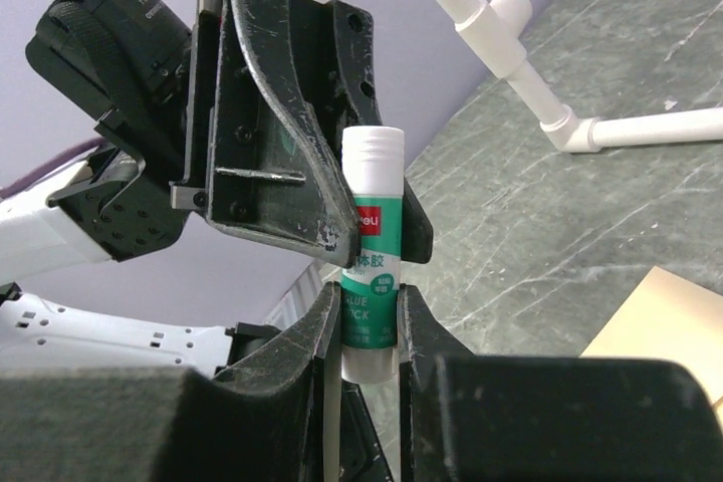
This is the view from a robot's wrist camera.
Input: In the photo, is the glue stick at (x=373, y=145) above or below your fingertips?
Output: Above.
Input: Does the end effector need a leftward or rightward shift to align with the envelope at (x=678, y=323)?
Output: Right.
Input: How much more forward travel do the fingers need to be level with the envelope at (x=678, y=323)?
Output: 69 millimeters.
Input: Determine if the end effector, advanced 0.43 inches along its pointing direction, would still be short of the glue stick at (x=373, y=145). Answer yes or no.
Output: Yes.
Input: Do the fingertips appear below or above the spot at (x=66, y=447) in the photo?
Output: Above.
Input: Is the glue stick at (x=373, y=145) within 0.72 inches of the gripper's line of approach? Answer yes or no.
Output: No.
